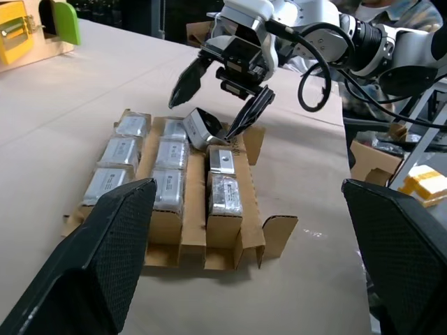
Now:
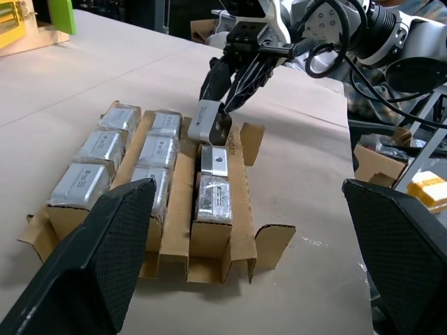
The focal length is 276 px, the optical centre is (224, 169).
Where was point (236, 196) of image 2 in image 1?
[244, 192]
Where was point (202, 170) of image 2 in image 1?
[212, 169]
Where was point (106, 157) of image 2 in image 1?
[126, 162]
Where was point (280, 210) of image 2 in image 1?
[283, 205]
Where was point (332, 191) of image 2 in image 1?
[330, 186]
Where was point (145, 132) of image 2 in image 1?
[158, 137]
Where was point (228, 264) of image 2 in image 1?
[240, 252]
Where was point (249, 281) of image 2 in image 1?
[258, 267]
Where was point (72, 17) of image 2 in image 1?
[77, 29]
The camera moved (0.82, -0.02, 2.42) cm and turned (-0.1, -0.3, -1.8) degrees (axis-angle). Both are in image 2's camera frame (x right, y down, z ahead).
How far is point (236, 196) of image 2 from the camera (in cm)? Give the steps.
In image 1: (244, 192)
Lens distortion: small
Corrected for the turn = (244, 192) rotated by (0.1, 0.3, 1.8) degrees = (245, 192)
Disparity in x = 245 - 236 = 9 px, too small to triangulate
Depth ≈ 20.2 cm
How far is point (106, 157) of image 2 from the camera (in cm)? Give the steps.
In image 1: (126, 162)
Lens distortion: small
Corrected for the turn = (126, 162) rotated by (0.1, 0.3, 1.8) degrees = (128, 158)
Disparity in x = 128 - 106 = 22 px
Pixels from centre = 128 - 224 = -96 px
Depth = (focal length · move right - pixels from centre · move ahead) / disparity = (276 · 0.82 - (-96) · 2.42) / 22 = (226.32 - (-232.32)) / 22 = 458.64 / 22 = 20.8 cm
